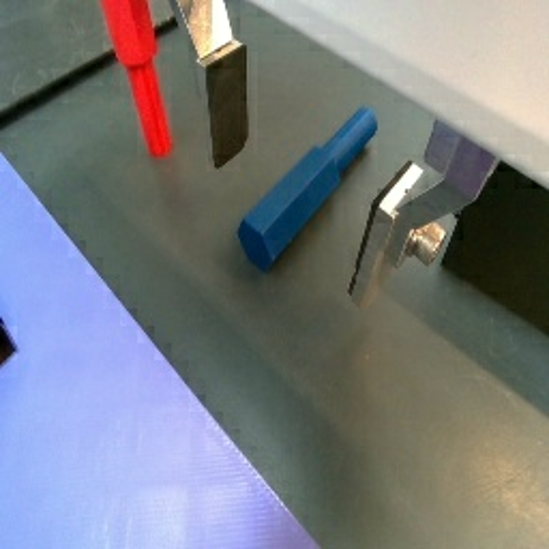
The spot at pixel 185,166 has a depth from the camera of 8.1 inches.
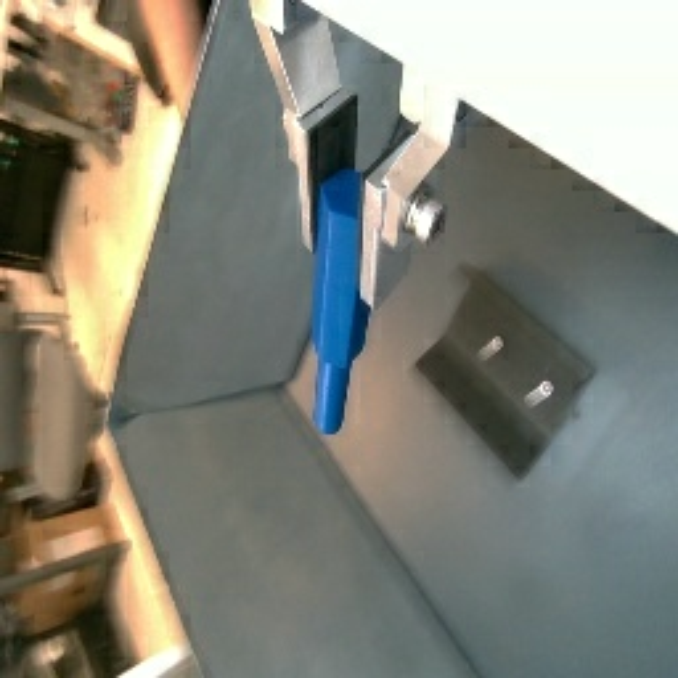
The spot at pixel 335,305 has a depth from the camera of 5.8 inches.
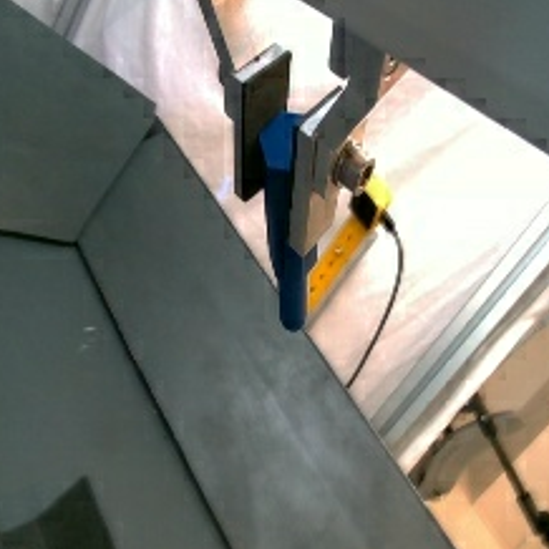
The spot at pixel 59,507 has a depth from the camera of 11.6 inches.
